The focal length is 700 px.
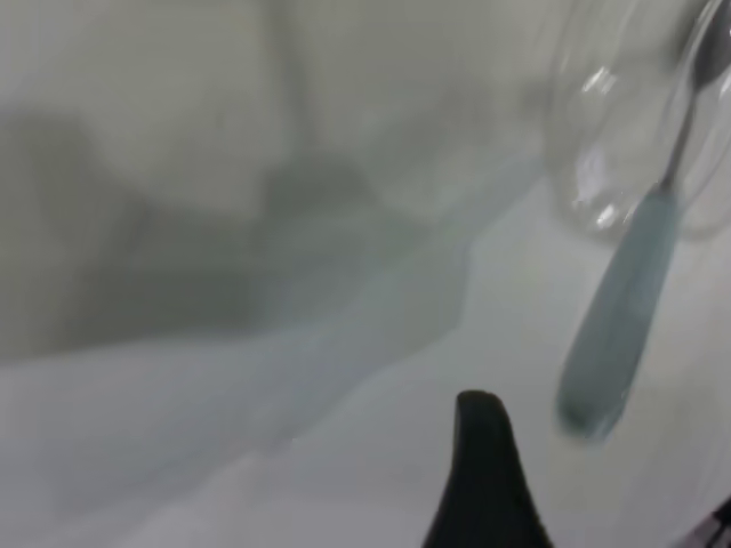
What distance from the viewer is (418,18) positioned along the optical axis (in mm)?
131

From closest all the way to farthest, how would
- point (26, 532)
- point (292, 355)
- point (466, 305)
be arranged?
1. point (26, 532)
2. point (292, 355)
3. point (466, 305)

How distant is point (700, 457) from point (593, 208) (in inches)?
8.81

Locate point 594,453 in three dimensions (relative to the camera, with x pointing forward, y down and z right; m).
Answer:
(0.266, 0.065, 0.083)

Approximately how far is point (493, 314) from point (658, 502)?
0.217 metres

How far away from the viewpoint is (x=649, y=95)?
19.5 centimetres

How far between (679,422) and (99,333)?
281 mm

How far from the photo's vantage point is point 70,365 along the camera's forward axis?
0.109 meters

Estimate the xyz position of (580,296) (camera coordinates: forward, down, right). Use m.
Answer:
(0.212, 0.004, 0.063)

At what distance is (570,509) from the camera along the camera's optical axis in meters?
0.271

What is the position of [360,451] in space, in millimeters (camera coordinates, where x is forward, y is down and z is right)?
(167, 40, -3)

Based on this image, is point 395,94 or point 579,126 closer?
point 395,94

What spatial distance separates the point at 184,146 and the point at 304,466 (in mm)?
79

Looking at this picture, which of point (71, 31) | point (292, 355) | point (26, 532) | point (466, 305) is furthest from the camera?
point (466, 305)

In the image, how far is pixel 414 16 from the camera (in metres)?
0.131

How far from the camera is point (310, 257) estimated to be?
0.134 meters

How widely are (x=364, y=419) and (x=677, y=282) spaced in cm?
15.1

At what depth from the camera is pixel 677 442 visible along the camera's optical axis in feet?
1.074

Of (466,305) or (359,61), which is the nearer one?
(359,61)

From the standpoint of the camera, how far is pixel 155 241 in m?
0.111

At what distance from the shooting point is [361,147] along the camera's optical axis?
13.3 cm

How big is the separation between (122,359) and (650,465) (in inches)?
10.51

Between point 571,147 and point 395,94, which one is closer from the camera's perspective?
point 395,94
